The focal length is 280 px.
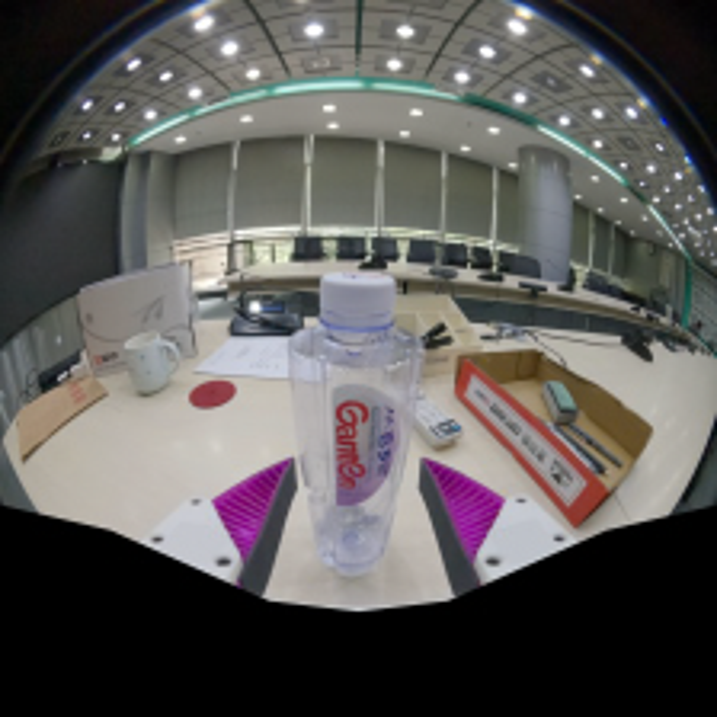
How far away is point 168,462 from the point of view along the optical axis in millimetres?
284

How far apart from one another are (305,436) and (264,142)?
568.1 cm

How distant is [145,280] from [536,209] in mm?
4928

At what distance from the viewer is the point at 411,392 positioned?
0.393 feet

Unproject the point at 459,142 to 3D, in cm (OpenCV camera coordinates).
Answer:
(181.0, -392.1, 369.7)

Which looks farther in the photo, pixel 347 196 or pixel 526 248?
pixel 347 196

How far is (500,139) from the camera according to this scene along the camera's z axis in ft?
9.957

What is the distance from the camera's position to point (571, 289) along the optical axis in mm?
2009

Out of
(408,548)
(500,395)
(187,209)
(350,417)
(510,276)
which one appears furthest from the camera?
(187,209)

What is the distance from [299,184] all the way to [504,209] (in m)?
4.513

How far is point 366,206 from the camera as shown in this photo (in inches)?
185.68

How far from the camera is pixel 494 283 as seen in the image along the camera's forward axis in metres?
1.818

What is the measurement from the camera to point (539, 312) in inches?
110.27

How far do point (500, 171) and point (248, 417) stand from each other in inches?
278.55

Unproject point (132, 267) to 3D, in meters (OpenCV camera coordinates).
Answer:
(-3.731, -1.473, 3.216)

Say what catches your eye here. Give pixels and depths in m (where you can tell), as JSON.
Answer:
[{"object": "red round disc", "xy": [212, 395], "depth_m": 0.439}, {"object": "pale table", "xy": [193, 449], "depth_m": 0.316}, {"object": "open cardboard box", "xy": [552, 424]}, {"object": "clear plastic bottle", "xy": [353, 433]}]

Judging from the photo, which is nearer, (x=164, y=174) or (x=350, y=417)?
(x=350, y=417)

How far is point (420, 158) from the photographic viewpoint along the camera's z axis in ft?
14.680
